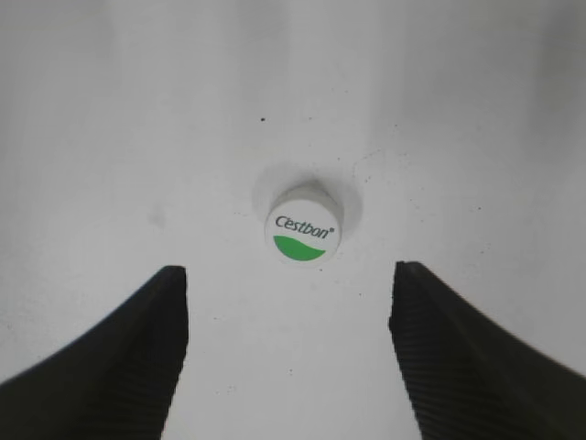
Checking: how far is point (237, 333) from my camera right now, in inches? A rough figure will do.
approximately 8 inches
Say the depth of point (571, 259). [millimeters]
approximately 182 millimeters
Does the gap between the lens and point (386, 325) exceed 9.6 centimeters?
yes
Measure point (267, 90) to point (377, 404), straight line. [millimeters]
approximately 154 millimeters
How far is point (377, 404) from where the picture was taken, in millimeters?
approximately 215 millimeters
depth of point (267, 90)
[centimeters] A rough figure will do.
approximately 17 centimeters
